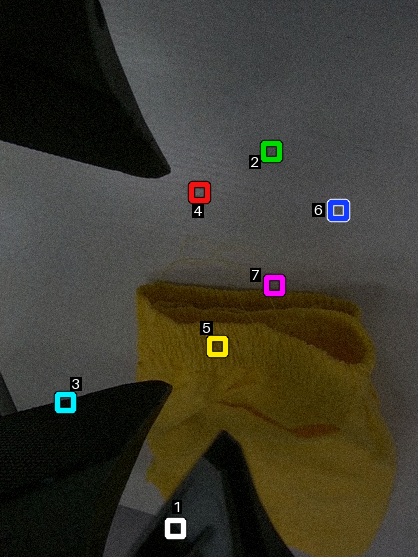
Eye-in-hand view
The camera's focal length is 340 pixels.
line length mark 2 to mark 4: 0.052 m
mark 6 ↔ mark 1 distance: 0.195 m
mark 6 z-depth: 0.209 m
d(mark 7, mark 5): 0.063 m
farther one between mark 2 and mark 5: mark 5
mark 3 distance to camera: 0.122 m
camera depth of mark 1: 0.162 m
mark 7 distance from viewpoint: 0.256 m
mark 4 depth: 0.222 m
